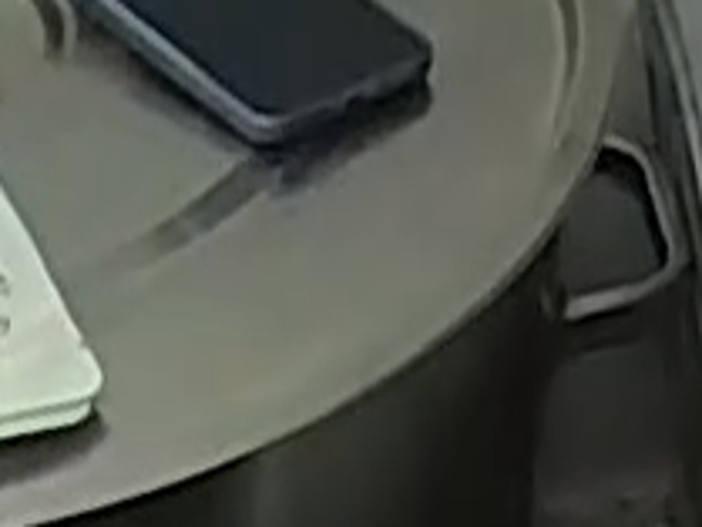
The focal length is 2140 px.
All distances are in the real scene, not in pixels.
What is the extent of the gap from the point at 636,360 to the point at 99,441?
0.285 m

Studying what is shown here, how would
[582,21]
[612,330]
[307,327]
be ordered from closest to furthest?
1. [307,327]
2. [582,21]
3. [612,330]

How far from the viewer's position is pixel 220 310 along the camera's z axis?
0.662m

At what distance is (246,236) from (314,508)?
0.112m

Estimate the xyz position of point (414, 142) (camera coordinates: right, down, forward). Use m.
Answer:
(0.021, -0.039, 0.708)

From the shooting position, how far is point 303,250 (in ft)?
2.222

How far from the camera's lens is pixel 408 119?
71.1 cm

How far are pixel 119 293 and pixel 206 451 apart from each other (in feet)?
0.256

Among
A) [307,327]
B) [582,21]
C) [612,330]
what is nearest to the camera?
[307,327]

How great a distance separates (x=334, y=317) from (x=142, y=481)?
0.315ft

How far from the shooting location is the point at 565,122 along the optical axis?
0.685m

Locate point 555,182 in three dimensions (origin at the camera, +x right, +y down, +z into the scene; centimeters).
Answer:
(6.2, -2.4, 66.0)

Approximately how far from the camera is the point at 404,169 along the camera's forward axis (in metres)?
0.700

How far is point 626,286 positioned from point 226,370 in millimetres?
208

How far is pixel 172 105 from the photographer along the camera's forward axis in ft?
2.395

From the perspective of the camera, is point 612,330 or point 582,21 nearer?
point 582,21

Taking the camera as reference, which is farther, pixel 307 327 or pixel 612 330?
pixel 612 330

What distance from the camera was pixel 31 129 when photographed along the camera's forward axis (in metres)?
0.757

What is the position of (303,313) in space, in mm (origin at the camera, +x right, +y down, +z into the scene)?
(-14, 15, 646)

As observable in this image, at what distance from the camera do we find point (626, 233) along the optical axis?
81.0cm

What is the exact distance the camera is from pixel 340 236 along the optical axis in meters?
0.686

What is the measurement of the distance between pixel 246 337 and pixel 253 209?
5.6cm
